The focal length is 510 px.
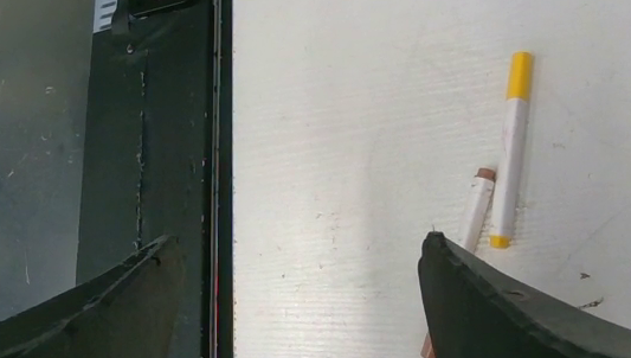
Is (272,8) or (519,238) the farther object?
(272,8)

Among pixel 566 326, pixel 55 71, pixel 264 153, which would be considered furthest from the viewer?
pixel 55 71

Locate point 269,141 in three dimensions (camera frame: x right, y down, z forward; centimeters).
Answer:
(-3.5, -2.8, 38.7)

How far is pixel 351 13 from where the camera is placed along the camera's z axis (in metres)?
0.380

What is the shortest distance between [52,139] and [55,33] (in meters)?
0.109

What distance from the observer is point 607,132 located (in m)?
0.305

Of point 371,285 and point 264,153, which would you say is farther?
point 264,153

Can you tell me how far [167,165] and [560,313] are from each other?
371 millimetres

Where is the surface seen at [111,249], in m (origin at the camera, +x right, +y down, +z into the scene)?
(-0.172, 0.060, 0.426)

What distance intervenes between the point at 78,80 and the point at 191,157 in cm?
15.6

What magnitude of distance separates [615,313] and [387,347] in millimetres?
133

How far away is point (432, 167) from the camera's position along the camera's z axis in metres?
0.339

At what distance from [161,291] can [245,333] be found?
25.8cm

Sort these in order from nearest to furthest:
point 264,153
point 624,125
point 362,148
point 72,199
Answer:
1. point 624,125
2. point 362,148
3. point 264,153
4. point 72,199

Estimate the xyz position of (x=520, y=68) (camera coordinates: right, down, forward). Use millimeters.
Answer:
(127, -69, 320)

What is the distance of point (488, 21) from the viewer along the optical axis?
34.2cm

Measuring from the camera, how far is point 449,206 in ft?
1.086

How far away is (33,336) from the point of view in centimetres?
7.6

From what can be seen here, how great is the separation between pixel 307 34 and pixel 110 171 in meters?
0.206

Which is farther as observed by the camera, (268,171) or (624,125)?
(268,171)

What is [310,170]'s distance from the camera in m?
0.370

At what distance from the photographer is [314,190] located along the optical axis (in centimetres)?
36.7

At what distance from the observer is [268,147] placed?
387 mm
